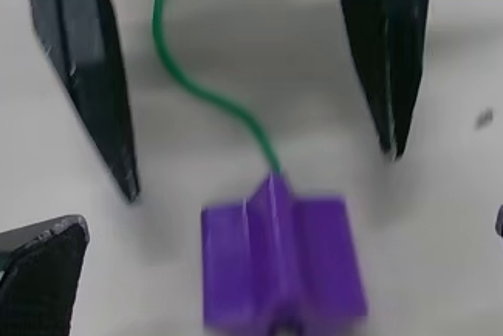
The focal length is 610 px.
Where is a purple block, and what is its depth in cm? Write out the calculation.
Pixel: (279, 260)
Edges: (204, 266), (355, 256)
Size in pixels = sqrt((355 - 204)^2 + (266 - 256)^2) = 151 px
Physical size: about 3.5 cm
Distance from the camera = focal length * physical size / size in pixels = 610 * 3.5 / 151 = 14.1 cm
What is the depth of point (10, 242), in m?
0.08
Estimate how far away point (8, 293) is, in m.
0.07
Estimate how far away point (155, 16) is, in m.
0.21
